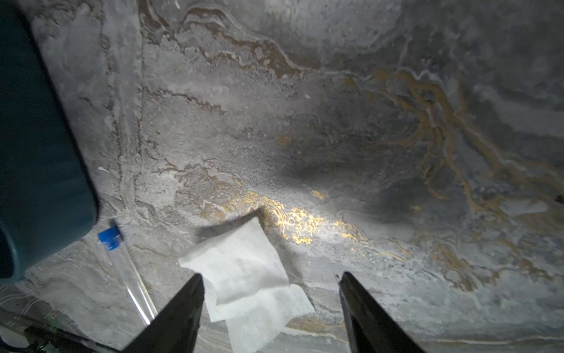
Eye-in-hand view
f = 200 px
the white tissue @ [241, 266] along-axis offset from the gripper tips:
1.7 inches
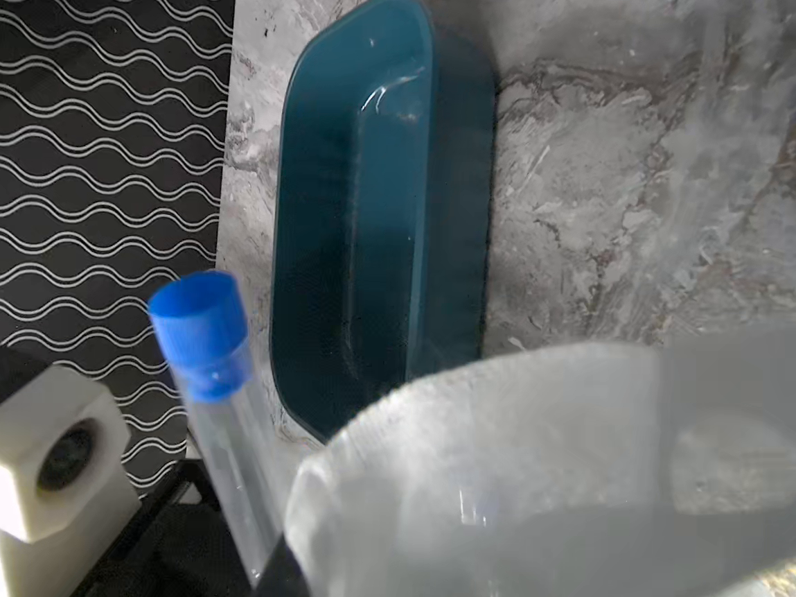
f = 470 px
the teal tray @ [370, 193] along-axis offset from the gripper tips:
11.1 inches
